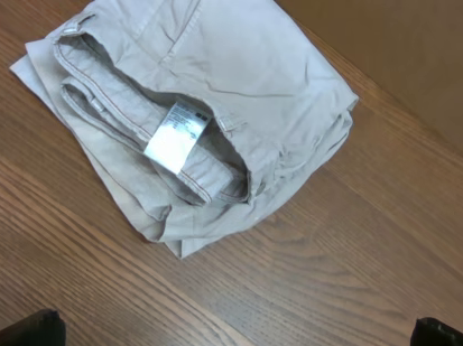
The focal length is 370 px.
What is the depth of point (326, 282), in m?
0.393
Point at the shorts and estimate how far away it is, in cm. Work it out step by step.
Location: (239, 80)
Endpoints: (95, 171), (289, 19)
Span in the image = sqrt((289 - 95)^2 + (171 - 19)^2) = 246 px
Real span ≈ 25.6 cm
Distance = focal length * real span / span in the image = 370 * 25.6 / 246 = 38.5 cm
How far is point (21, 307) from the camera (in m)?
0.303
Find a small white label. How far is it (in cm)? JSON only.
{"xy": [175, 137], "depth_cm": 33.4}
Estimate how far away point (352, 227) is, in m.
0.423
